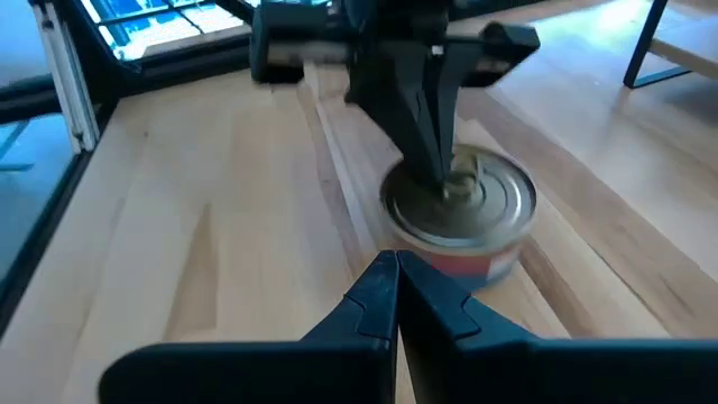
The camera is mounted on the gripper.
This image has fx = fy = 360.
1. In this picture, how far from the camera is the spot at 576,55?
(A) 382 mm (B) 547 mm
(A) 382 mm
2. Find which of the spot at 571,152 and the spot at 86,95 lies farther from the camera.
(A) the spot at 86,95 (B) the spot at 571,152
(A) the spot at 86,95
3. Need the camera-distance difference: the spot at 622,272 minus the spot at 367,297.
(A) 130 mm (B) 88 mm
(A) 130 mm
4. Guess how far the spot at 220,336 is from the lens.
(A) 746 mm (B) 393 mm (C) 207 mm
(C) 207 mm
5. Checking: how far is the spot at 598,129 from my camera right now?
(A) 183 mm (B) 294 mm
(B) 294 mm
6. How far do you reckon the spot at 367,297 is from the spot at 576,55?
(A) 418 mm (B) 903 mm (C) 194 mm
(A) 418 mm
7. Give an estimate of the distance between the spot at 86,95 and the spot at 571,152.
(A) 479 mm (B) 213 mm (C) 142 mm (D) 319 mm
(A) 479 mm
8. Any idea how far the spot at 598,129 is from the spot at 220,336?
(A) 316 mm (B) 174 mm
(A) 316 mm
